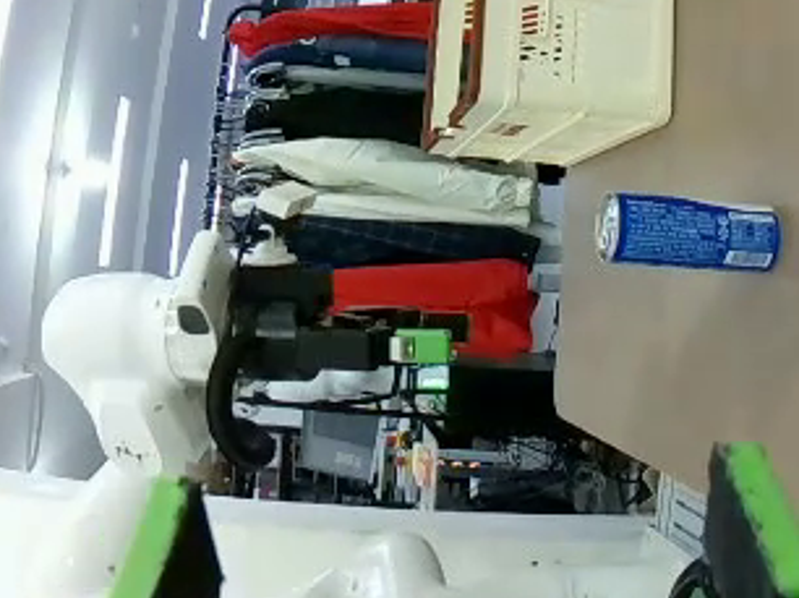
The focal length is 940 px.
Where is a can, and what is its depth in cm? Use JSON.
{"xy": [690, 233], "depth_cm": 68.1}
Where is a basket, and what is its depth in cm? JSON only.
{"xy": [570, 40], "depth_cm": 91.0}
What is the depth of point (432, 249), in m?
2.221
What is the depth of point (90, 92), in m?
4.848
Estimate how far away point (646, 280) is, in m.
0.955
